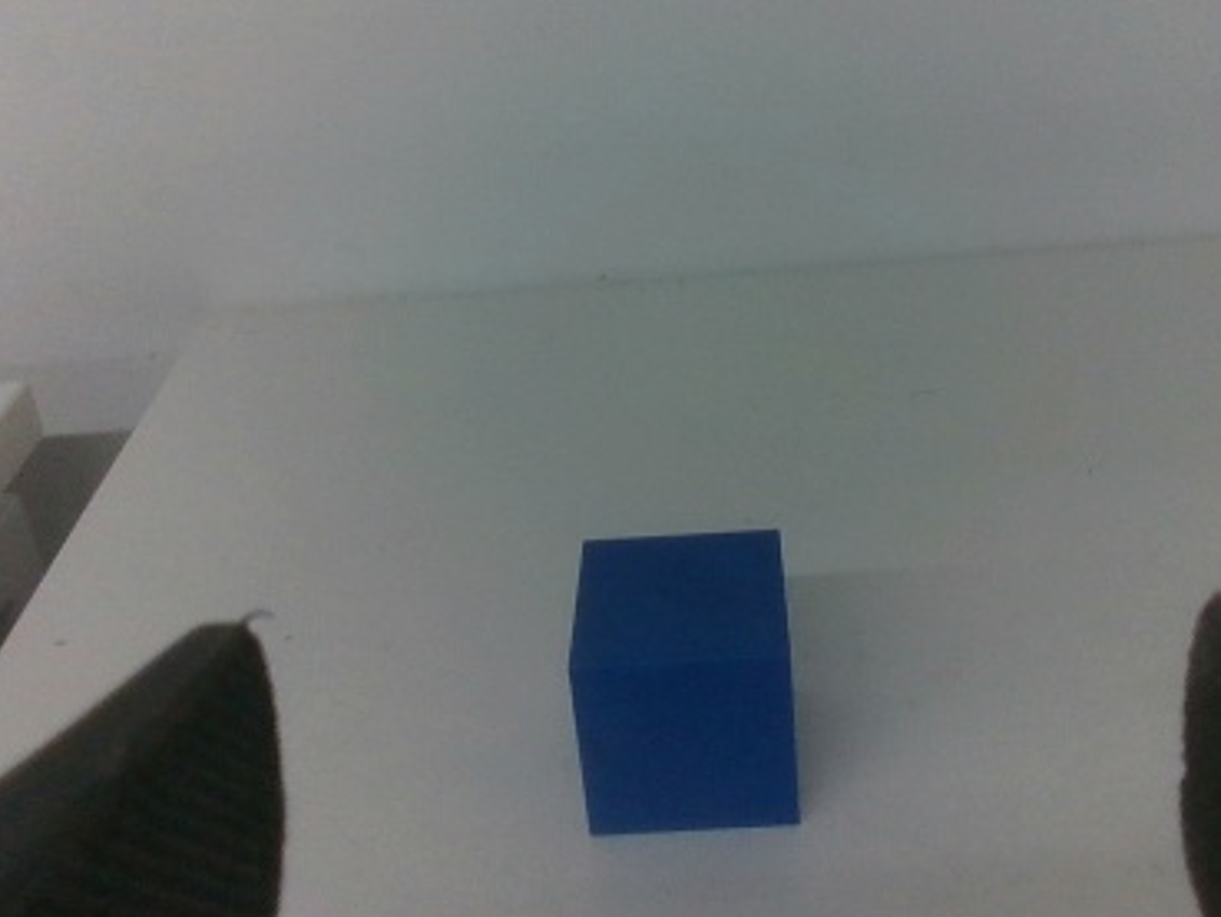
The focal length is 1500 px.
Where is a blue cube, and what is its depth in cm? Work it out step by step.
Location: (676, 627)
Edges: (673, 539), (690, 829)
Size in the image = sqrt((690 - 673)^2 + (829 - 539)^2) = 290 px
True size ≈ 6.9 cm
Distance from the camera = focal length * true size / size in the image = 1500 * 6.9 / 290 = 35.7 cm
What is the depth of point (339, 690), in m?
0.414
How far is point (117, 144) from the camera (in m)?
0.607
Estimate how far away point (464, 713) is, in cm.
40.1
